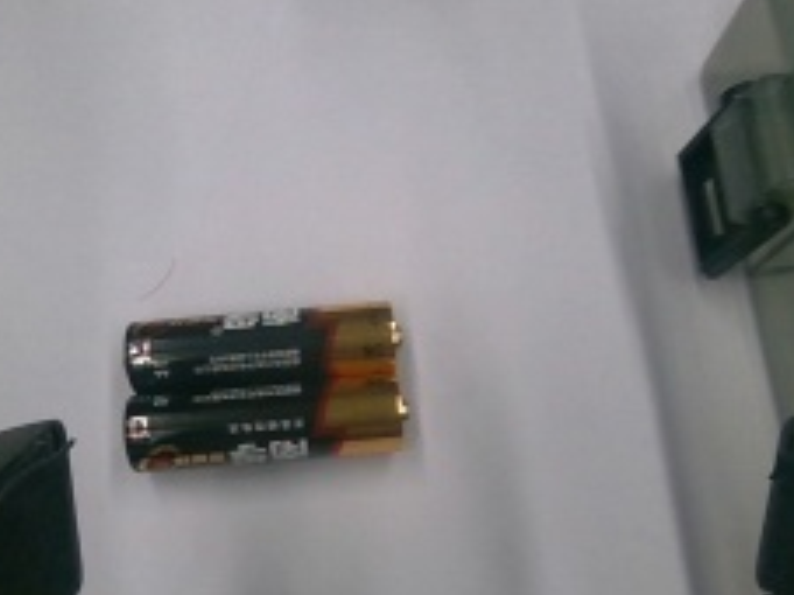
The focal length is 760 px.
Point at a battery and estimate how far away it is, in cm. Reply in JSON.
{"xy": [323, 341], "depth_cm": 13.6}
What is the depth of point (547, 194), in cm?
15.9
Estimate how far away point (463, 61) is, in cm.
16.7
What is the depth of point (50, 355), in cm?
15.1
